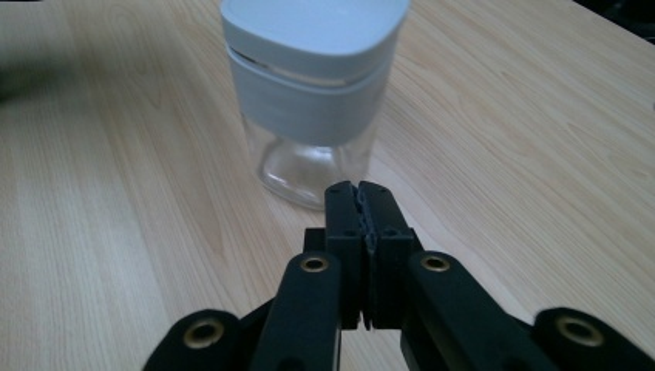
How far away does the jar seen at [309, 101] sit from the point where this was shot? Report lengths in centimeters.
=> 14.4 cm.
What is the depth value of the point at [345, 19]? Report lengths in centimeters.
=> 14.6 cm.
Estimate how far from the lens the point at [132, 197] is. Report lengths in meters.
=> 0.227 m.
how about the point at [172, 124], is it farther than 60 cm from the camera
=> No.
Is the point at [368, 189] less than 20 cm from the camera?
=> Yes.
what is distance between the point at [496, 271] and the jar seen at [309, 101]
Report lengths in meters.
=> 0.159 m.
